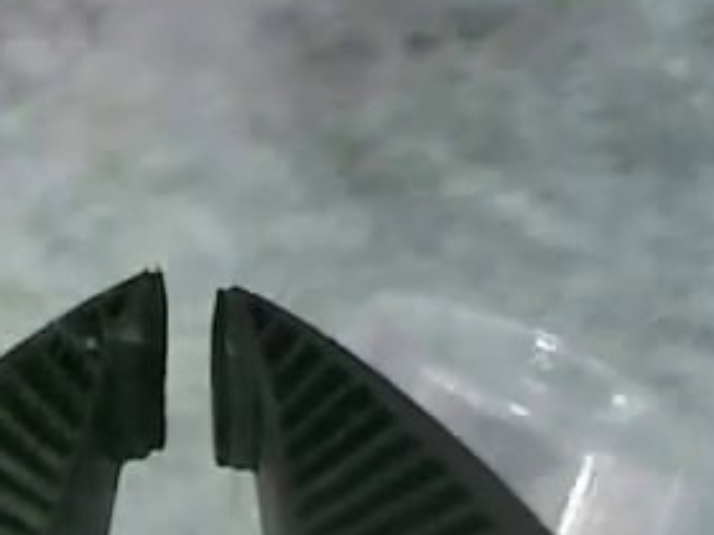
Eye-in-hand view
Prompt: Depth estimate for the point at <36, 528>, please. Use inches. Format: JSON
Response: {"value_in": 3.8}

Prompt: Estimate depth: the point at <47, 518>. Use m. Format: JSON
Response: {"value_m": 0.097}

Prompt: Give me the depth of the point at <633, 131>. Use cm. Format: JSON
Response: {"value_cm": 14.1}

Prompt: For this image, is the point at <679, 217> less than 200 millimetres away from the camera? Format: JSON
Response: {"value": true}

